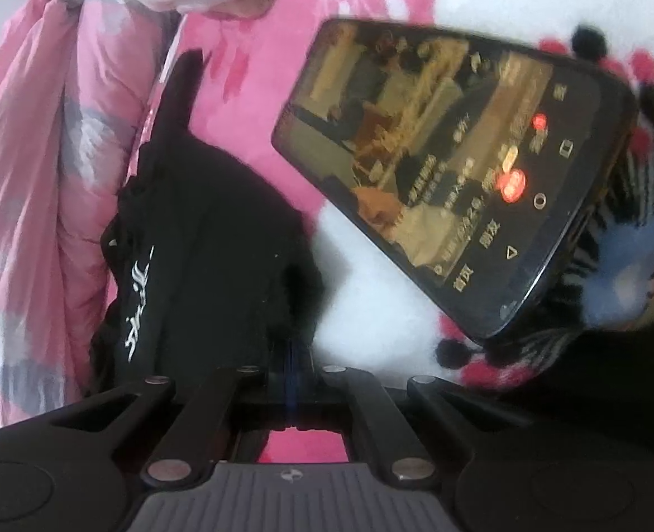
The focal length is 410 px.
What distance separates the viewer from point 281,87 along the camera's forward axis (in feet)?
0.746

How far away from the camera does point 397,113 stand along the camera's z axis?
132 millimetres

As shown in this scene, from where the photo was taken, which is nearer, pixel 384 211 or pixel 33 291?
pixel 384 211

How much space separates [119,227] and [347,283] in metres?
0.491

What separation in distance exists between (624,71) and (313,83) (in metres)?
0.137

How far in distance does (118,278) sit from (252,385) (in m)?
0.518

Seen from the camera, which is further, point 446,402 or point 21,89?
point 21,89

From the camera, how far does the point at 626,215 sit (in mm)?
88

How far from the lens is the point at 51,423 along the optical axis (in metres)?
0.063

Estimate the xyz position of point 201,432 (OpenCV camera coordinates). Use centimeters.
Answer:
(-2.3, 3.1, 7.0)

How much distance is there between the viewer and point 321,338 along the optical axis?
0.155 m

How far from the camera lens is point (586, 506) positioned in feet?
0.154

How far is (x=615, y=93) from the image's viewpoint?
7.1 cm

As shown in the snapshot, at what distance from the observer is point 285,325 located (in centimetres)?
15.6

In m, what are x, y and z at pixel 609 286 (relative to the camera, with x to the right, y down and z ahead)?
(0.076, 0.006, 0.094)

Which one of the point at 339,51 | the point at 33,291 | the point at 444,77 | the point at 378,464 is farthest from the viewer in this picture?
the point at 33,291

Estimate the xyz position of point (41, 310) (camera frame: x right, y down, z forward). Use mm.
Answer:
(-538, 92, 655)

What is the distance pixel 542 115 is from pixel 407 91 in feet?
0.175

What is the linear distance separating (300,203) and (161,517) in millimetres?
153

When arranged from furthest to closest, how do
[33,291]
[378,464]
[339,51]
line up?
[33,291]
[339,51]
[378,464]

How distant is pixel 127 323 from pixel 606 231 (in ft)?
1.830

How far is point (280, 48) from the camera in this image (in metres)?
0.240

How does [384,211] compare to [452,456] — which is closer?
[452,456]
